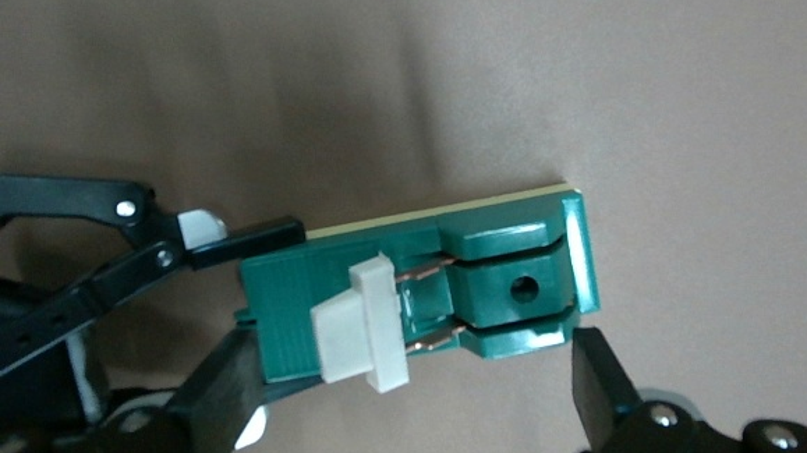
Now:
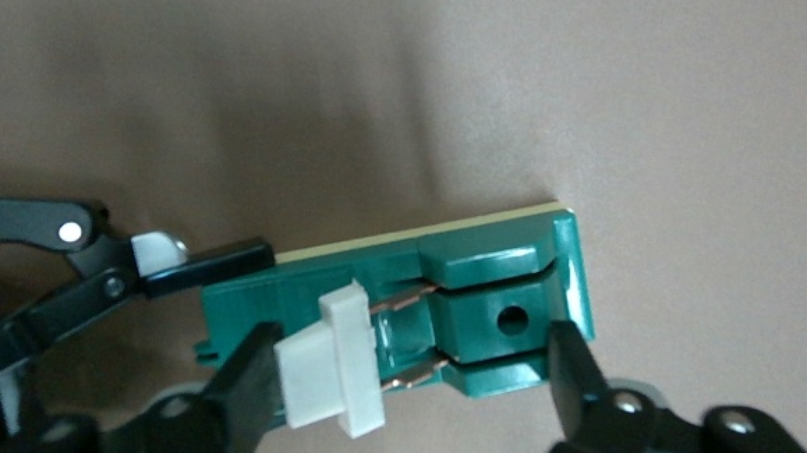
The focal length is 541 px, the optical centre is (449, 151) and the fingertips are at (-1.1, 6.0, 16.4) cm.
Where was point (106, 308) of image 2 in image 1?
[158, 277]
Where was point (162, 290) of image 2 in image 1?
[206, 262]
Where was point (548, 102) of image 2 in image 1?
[557, 90]
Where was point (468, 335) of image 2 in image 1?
[484, 303]
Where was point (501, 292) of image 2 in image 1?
[513, 263]
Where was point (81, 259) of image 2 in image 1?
[135, 234]
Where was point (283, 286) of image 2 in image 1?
[315, 259]
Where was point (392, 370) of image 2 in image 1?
[414, 335]
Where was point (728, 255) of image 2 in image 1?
[727, 234]
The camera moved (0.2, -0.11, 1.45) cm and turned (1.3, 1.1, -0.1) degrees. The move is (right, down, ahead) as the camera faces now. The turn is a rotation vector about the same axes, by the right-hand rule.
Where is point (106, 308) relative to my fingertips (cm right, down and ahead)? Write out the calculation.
Match in image 1: (158, 277)
Lens distortion: small
With the camera's turn undone = (158, 277) rotated by (-1.3, -1.1, 0.1) degrees = (143, 291)
Disparity in x = 143 - 106 = 37 px
Pixels from centre = 143 - 449 = -306 px
Depth = (focal length · move right - pixels from centre · move ahead) / disparity = (541 · 0.2 - (-306) · 1.45) / 37 = (108.2 - (-443.7)) / 37 = 551.9 / 37 = 14.9 cm
Right of the camera ≈ -9.6 cm
Down from the camera ≈ 4.4 cm
From the fingertips = (right, down, depth) - fingertips = (-9.6, 4.4, 14.9) - (-1.1, 6.0, 16.4) = (-8.5, -1.6, -1.5) cm
Is that point where the fingertips would close? no
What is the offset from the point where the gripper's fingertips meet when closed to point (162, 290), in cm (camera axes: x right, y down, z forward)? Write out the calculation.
Match in image 1: (206, 262)
Lens distortion: small
With the camera's turn undone = (206, 262) rotated by (-1.3, -1.1, 0.1) degrees = (192, 275)
Disparity in x = 192 - 162 = 30 px
Pixels from centre = 192 - 449 = -257 px
Depth = (focal length · move right - pixels from centre · move ahead) / disparity = (541 · 0.2 - (-257) · 1.45) / 30 = (108.2 - (-372.65)) / 30 = 480.85 / 30 = 16.0 cm
Right of the camera = (x - centre x) · depth / focal length = (162 - 449) · 16.0 / 541 = -8.5 cm
Down from the camera = (y - centre y) · depth / focal length = (290 - 151) · 16.0 / 541 = 4.1 cm
From the fingertips = (right, down, depth) - fingertips = (-8.5, 4.1, 16.0) - (-1.1, 6.0, 16.4) = (-7.4, -1.9, -0.4) cm
Is that point where the fingertips would close? no
